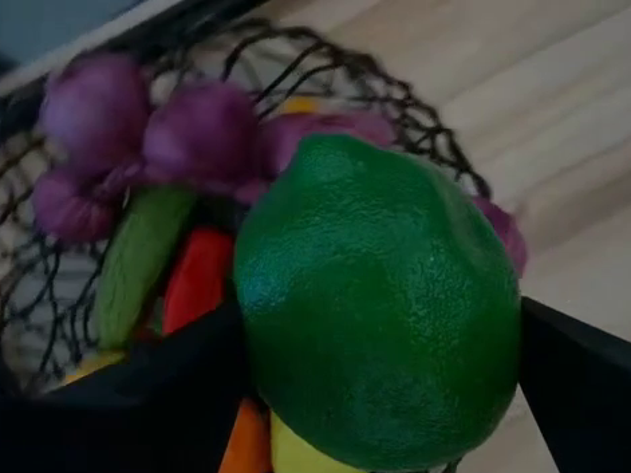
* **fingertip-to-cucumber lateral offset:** left by 12.6 centimeters
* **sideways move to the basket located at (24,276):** left by 25.1 centimeters
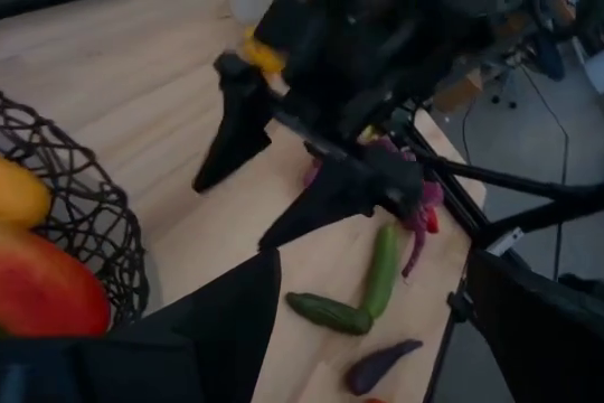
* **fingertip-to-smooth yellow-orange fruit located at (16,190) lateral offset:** left by 25.9 centimeters
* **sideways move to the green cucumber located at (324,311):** left by 3.9 centimeters
